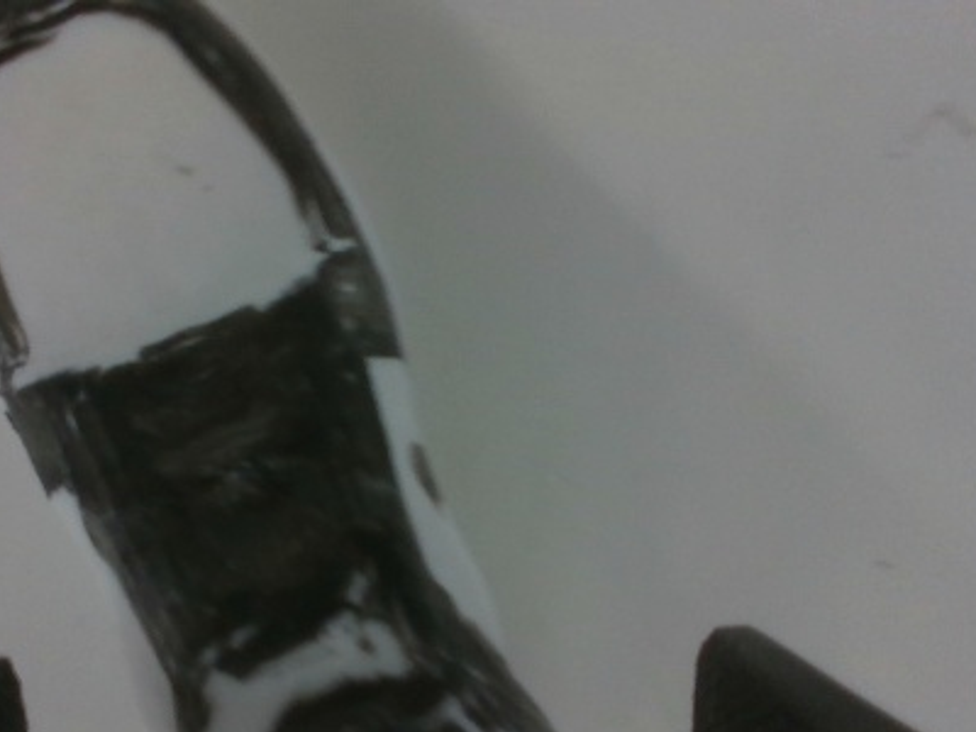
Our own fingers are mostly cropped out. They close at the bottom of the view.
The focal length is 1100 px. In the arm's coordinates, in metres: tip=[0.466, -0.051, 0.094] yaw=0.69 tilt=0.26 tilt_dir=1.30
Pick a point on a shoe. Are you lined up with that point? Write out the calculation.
Shoe: at (362, 679)
Going straight down, the gripper lands at: (376, 727)
Gap right in the image ~ -0.001 m
Gap up in the image ~ 0.006 m
Image right, in the arm's axes = (cos(yaw), sin(yaw)) = (cos(0.69), sin(0.69)) = (0.771, 0.637)
Image up, in the arm's axes = (-sin(yaw), cos(yaw)) = (-0.637, 0.771)
Move = gap right * image right + gap up * image up = -0.001 * (0.771, 0.637) + 0.006 * (-0.637, 0.771) = (-0.005, 0.004) m
New position = tip + move = (0.466, -0.051) + (-0.005, 0.004) = (0.461, -0.047) m
Length of the move = sqrt((-0.005)**2 + 0.004**2) = 0.006 m
Lined up (within 0.02 m)? 0.006 < 0.02, so yes
